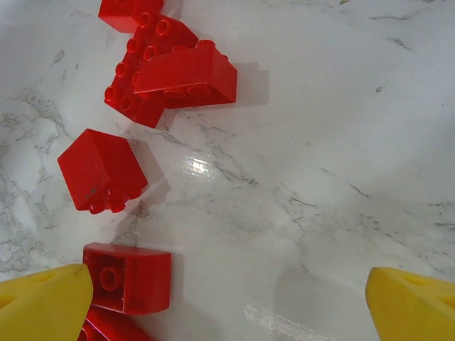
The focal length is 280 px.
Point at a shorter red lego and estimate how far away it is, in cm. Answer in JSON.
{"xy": [192, 77], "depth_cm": 13.6}
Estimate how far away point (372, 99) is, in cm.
13.0
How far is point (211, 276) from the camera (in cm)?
15.7
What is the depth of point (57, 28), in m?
0.236
